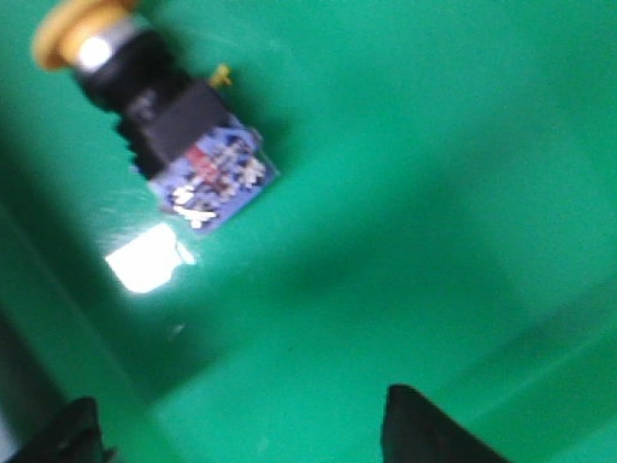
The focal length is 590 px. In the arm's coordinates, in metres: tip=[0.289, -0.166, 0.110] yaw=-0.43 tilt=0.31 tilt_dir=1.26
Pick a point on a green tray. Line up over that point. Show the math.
Green tray: at (434, 246)
Where the gripper would land: (259, 349)
Offset right in the picture ≈ 0.064 m
Offset up in the picture ≈ 0.035 m
Picture right, in the arm's axes = (cos(yaw), sin(yaw)) = (cos(-0.43), sin(-0.43)) = (0.909, -0.417)
Picture up, in the arm's axes = (-sin(yaw), cos(yaw)) = (0.417, 0.909)
Move = offset right × picture right + offset up × picture up = 0.064 × (0.909, -0.417) + 0.035 × (0.417, 0.909) = (0.073, 0.005) m
Goal = tip + move = (0.289, -0.166) + (0.073, 0.005) = (0.362, -0.161) m
Length of the move = √(0.073² + 0.005²) = 0.073 m
Already lined up (within 0.02 m)? 0.073 ≥ 0.02, so no
